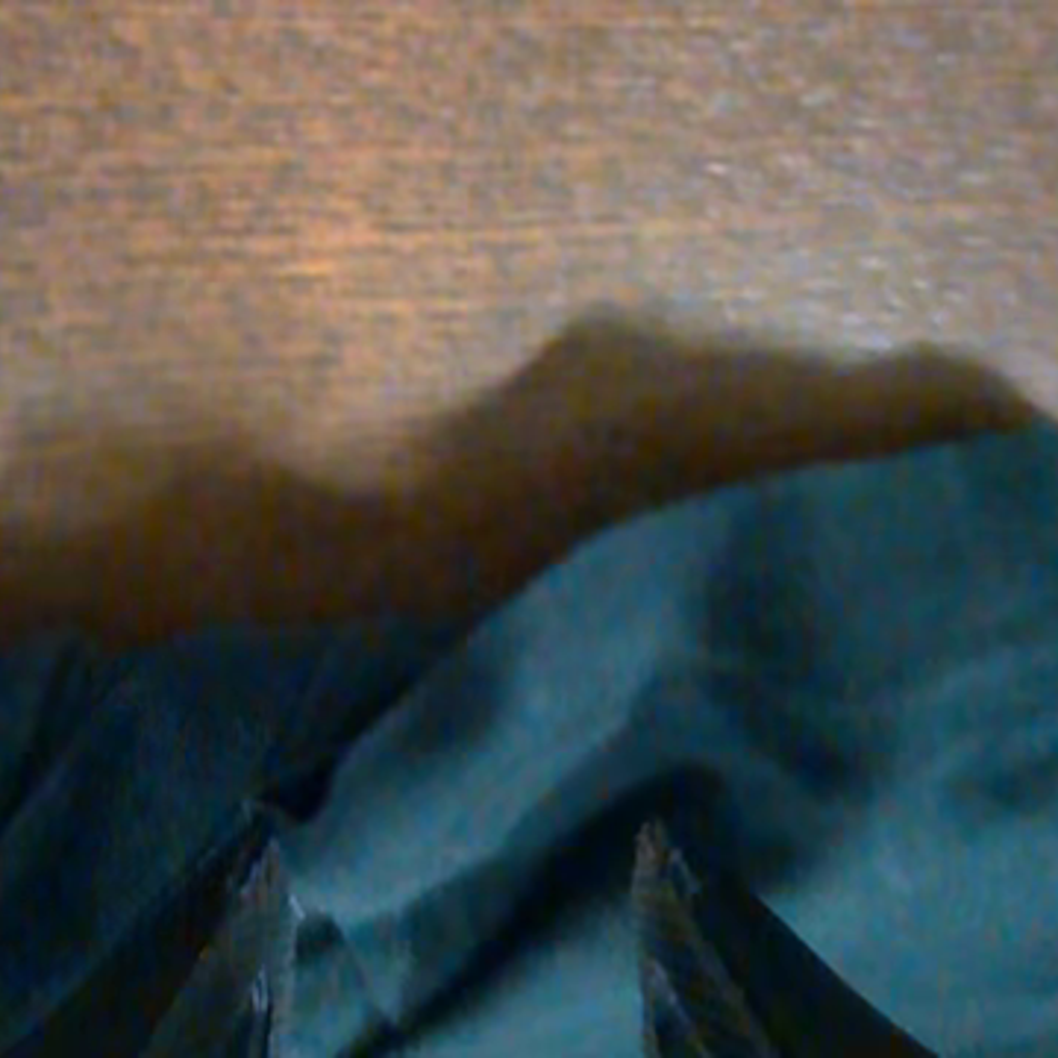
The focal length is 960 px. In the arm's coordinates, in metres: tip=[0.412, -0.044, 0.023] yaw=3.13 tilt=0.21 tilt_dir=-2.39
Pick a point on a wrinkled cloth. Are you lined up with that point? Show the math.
Wrinkled cloth: pixel (1018, 736)
Where the gripper would land: (441, 771)
Offset right in the image ≈ 0.071 m
Offset up in the image ≈ 0.002 m
Image right, in the arm's axes = (cos(yaw), sin(yaw)) = (cos(3.13), sin(3.13)) = (-1.000, 0.012)
Image up, in the arm's axes = (-sin(yaw), cos(yaw)) = (-0.012, -1.000)
Move = offset right * image right + offset up * image up = 0.071 * (-1.000, 0.012) + 0.002 * (-0.012, -1.000) = (-0.071, -0.001) m
New position = tip + move = (0.412, -0.044) + (-0.071, -0.001) = (0.341, -0.045) m
Length of the move = sqrt((-0.071)^2 + (-0.001)^2) = 0.071 m
Lined up (within 0.02 m)? 0.071 >= 0.02, so no
